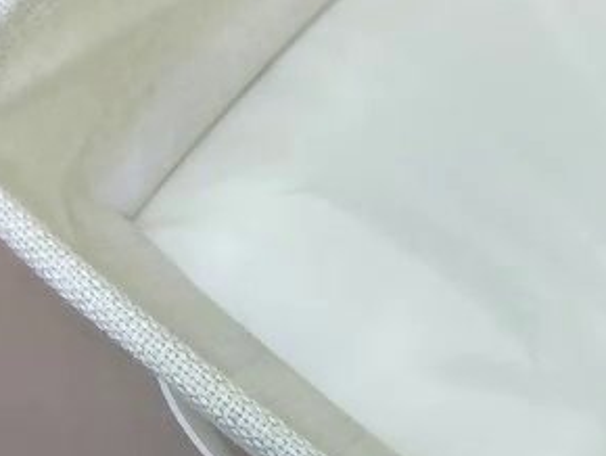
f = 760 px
Along the optical axis, point (393,15) is offset behind point (358,415) by 0.05 metres.
Along the optical axis, point (398,218) is offset behind point (105,304) by 0.15 metres.
Along the optical axis, point (337,105) is offset behind point (113,51) by 0.08 metres.
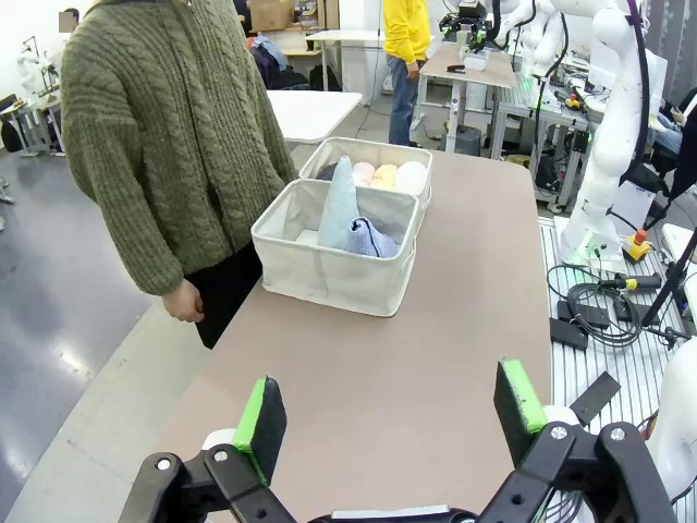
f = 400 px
Along the optical axis, point (120,268) is offset behind point (101,447) by 0.89 metres.
Along the optical axis, point (401,171) is offset behind point (462,435) by 0.40 metres.
Along the optical axis, point (604,67) is offset behind point (474,198) by 1.07 metres.
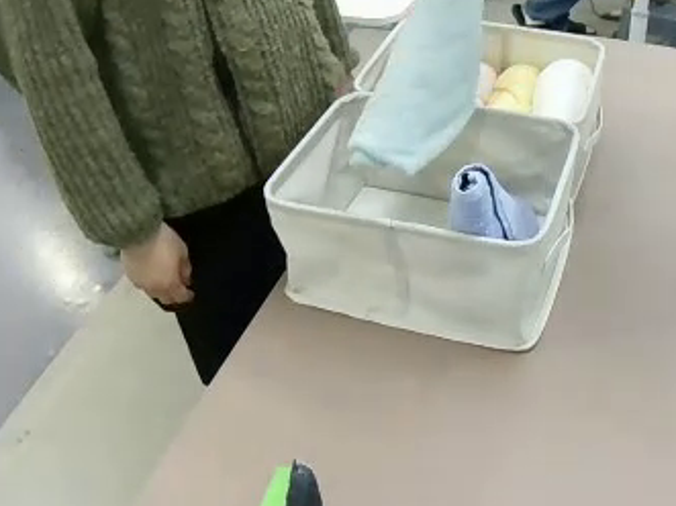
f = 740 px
Along the optical axis, point (223,235) is offset behind point (121,237) by 0.16 metres.
